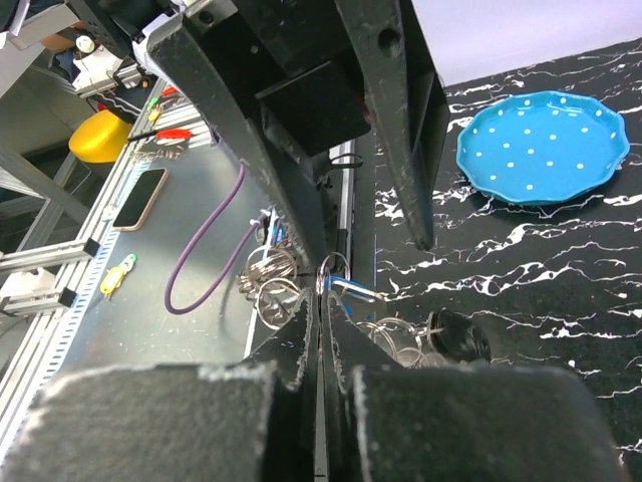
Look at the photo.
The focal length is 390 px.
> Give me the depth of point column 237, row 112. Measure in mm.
About 164 mm
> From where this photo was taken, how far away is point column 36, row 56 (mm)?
About 2135 mm
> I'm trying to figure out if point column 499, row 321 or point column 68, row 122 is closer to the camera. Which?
Point column 499, row 321
